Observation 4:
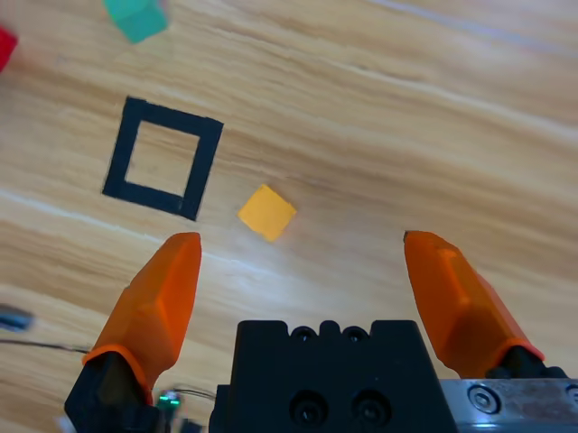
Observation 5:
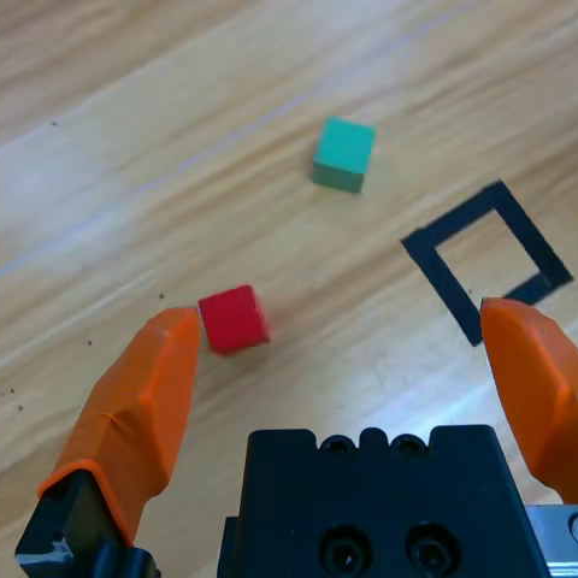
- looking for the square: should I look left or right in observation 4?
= left
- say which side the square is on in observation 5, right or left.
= right
